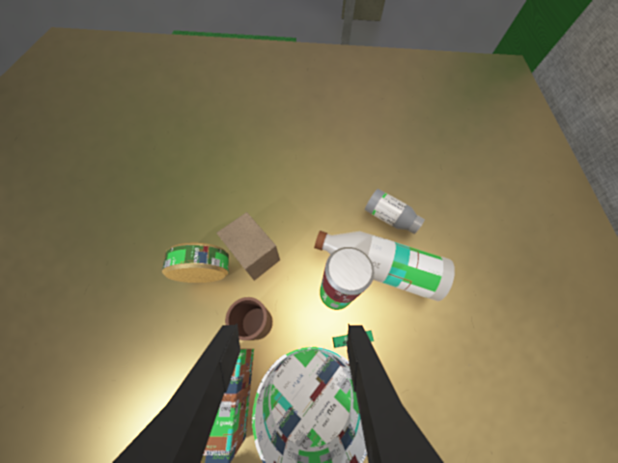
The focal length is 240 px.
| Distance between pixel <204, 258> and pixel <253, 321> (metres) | 0.12m |
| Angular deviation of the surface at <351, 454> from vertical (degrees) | 1° |
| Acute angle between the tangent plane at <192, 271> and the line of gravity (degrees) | 1° |
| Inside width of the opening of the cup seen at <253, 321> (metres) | 0.04m |
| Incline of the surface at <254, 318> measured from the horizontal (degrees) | 0° |
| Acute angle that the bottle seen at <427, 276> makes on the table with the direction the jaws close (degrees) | 19° |
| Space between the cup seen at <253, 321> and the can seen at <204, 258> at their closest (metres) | 0.05m |
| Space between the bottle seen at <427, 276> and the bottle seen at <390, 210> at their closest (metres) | 0.04m |
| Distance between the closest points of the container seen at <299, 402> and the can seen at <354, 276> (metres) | 0.05m |
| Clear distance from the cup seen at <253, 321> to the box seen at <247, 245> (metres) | 0.04m |
